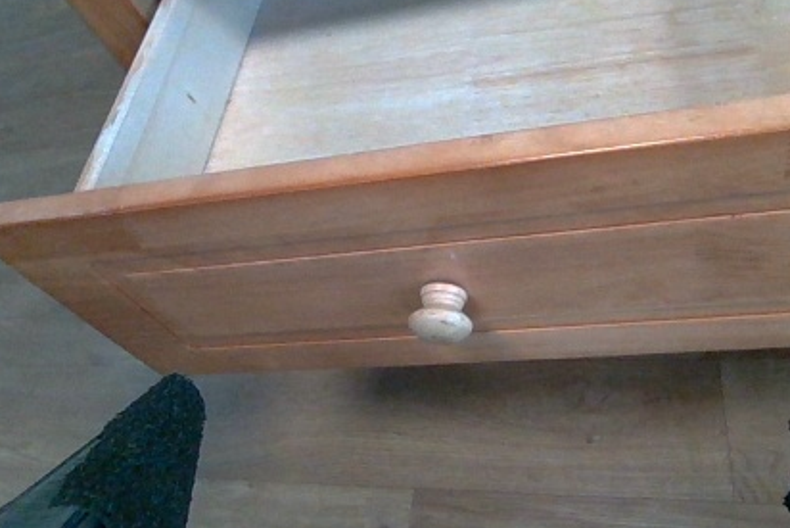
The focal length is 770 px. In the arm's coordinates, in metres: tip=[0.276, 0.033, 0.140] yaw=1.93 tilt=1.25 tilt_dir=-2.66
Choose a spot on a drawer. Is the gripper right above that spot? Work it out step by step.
Drawer: pixel (601, 85)
Spot straight below the gripper: below the image
Error right in the image ≈ 0.025 m
Error up in the image ≈ 0.262 m
Image right, in the arm's axes = (cos(yaw), sin(yaw)) = (cos(1.93), sin(1.93)) = (-0.352, 0.936)
Image up, in the arm's axes = (-sin(yaw), cos(yaw)) = (-0.936, -0.352)
Move = error right × image right + error up × image up = 0.025 × (-0.352, 0.936) + 0.262 × (-0.936, -0.352) = (-0.254, -0.069) m
New position = tip + move = (0.276, 0.033) + (-0.254, -0.069) = (0.022, -0.036) m
Length of the move = √((-0.254)² + (-0.069)²) = 0.263 m
Lined up (within 0.02 m)? 0.263 ≥ 0.02, so no
